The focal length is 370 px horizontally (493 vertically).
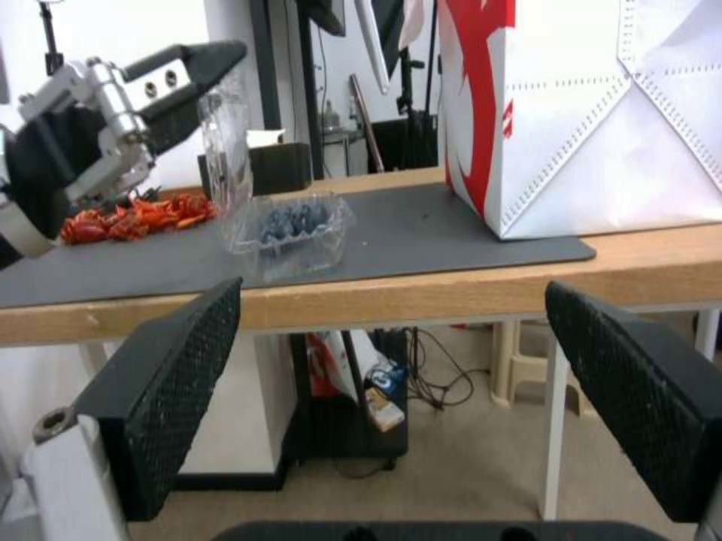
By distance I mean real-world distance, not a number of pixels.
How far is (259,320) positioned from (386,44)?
1288 mm

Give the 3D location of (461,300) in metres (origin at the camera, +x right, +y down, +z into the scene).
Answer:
(0.073, 0.015, 0.275)

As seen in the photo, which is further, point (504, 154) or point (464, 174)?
point (464, 174)

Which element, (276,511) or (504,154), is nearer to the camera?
(504,154)

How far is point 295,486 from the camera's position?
3.998ft

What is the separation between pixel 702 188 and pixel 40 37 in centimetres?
133.0

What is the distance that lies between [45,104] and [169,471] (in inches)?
6.53

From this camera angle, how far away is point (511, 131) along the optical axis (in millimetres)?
305

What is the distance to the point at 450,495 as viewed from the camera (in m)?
1.15

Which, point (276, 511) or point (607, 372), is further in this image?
point (276, 511)

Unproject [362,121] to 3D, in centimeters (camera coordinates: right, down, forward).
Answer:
(-1.1, -86.1, 274.2)

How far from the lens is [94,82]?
0.16m

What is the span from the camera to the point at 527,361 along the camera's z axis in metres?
1.44

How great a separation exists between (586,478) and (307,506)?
2.889ft

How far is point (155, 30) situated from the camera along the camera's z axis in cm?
90.1

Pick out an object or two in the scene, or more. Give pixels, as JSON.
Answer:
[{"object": "lid", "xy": [226, 145]}]

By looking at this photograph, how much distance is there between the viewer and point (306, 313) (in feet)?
0.97

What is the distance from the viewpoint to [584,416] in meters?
1.38
